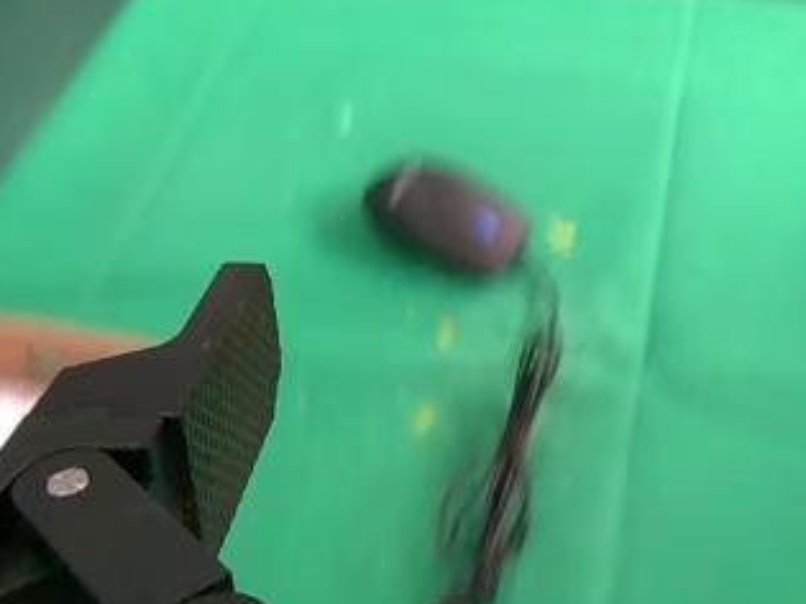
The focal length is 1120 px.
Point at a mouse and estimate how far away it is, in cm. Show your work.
Pixel: (441, 213)
Opposite edges: (425, 258), (466, 175)
Apparent size = √((466 − 425)² + (258 − 175)²) = 93 px
True size ≈ 5.7 cm
Depth = focal length × true size / apparent size = 1120 × 5.7 / 93 = 68.6 cm
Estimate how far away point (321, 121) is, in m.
0.796
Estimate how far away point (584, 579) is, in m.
0.560
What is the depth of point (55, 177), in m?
0.756
